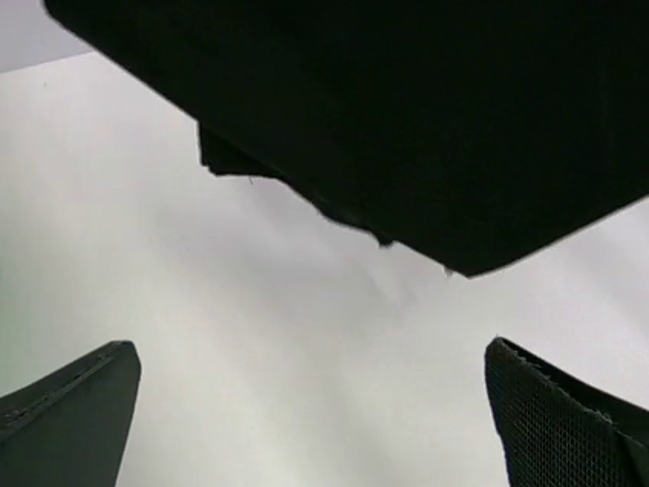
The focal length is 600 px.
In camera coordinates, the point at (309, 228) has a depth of 59.5 centimetres.
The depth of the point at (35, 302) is 50.6 centimetres.
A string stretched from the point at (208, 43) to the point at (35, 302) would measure 33.1 centimetres.
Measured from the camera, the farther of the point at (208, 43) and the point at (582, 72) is the point at (208, 43).
